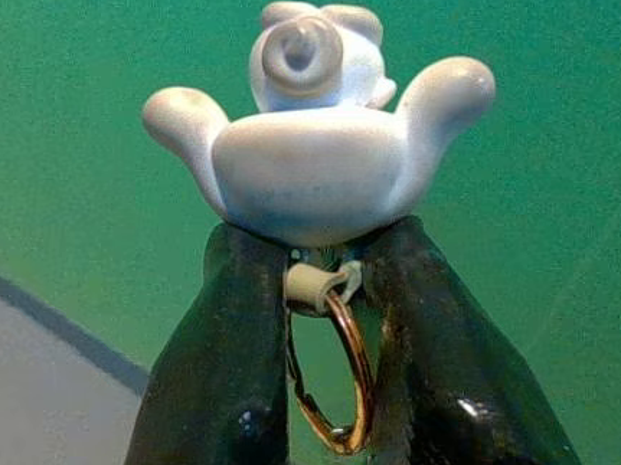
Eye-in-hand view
Prompt: Give me the range from the camera to the white figure charm near (309, 138). I need it in cm. Format: JSON
Response: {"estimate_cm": 8.0}

Prompt: Does point (425, 359) lie farther from the camera than point (607, 197)? Format: JSON
Response: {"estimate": false}

Prompt: Check if point (431, 268) is closer to camera than point (582, 339). Format: JSON
Response: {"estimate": true}

Prompt: Need the closer of point (190, 39) and point (345, 249) to the camera. Format: JSON
Response: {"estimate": "point (345, 249)"}

Prompt: what depth is point (471, 333) at
I need it in cm. Format: JSON
Response: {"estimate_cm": 6.9}

Prompt: Give the 3D distance separating point (471, 333) and the white figure charm near (309, 138). I need it in cm. Format: JSON
Response: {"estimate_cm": 3.3}

